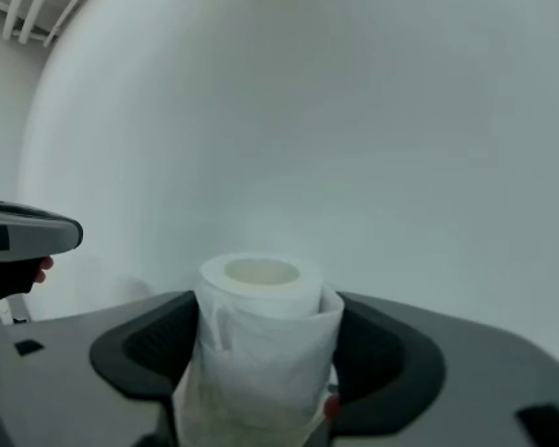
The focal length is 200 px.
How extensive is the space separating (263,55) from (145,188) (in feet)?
0.592

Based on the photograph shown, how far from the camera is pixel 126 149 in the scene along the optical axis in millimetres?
191

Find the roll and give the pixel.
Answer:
(258,368)

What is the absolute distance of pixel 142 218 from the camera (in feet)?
0.610

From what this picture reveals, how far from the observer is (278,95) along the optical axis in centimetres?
13.4

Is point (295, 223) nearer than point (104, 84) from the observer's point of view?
Yes

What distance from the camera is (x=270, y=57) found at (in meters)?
0.133

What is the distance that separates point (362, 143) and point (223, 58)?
0.154 metres

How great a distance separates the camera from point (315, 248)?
5.33 inches

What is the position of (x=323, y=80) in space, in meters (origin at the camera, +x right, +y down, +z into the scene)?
(0.036, -0.106, 0.124)

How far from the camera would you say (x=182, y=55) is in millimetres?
160

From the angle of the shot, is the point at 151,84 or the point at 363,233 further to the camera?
the point at 151,84

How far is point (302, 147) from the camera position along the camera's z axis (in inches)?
5.22

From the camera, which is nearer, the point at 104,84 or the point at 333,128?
the point at 333,128

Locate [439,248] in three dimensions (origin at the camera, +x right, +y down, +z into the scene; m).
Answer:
(0.106, 0.019, 0.113)

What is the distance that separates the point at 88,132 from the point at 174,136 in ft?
0.760

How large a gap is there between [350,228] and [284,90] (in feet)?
0.380

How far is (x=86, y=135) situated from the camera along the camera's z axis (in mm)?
224
